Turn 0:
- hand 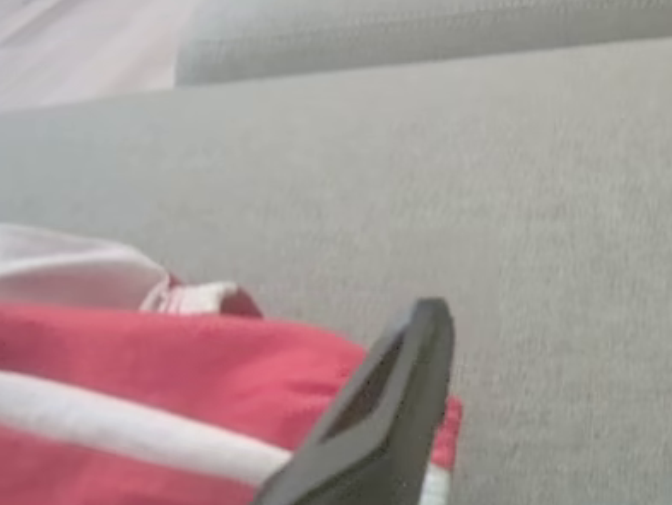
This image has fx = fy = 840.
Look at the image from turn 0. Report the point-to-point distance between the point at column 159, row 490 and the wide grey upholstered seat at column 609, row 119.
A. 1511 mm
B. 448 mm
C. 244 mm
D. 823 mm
C
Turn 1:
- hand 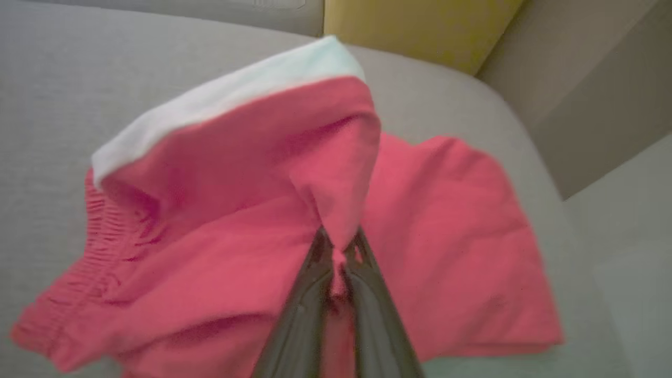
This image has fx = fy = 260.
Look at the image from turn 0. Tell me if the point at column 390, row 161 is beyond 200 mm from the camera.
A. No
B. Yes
B
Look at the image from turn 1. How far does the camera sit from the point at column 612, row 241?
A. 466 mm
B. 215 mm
A
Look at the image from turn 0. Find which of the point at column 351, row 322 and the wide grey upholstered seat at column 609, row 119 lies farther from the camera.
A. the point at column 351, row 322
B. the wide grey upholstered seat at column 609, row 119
B
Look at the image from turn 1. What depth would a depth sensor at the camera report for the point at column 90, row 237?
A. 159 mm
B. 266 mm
A
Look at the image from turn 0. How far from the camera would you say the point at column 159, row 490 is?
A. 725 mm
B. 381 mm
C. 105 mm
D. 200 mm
D
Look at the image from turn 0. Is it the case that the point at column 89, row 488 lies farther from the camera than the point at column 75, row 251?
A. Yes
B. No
B
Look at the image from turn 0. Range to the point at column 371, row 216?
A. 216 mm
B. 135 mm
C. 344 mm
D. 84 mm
C
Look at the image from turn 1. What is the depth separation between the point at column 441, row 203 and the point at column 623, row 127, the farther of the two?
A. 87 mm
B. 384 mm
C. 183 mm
C
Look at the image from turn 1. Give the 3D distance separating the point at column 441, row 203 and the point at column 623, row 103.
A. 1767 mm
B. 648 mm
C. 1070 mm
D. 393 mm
D
